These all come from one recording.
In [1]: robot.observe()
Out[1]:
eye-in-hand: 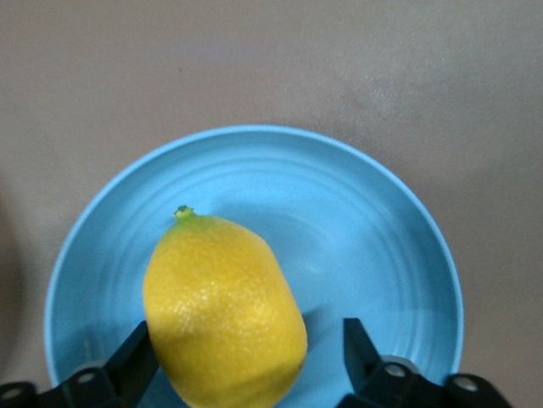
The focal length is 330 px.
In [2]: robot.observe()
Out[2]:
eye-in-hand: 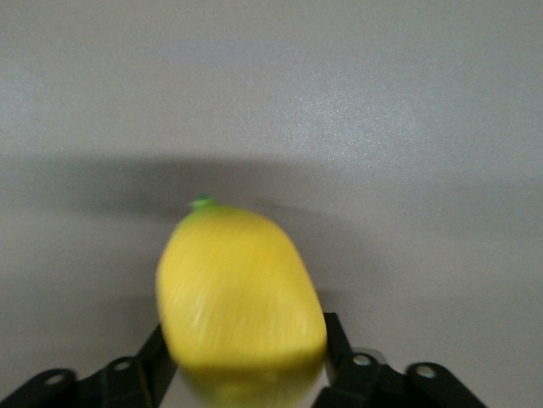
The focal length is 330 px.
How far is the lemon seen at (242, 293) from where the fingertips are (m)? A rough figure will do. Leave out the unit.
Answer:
0.06
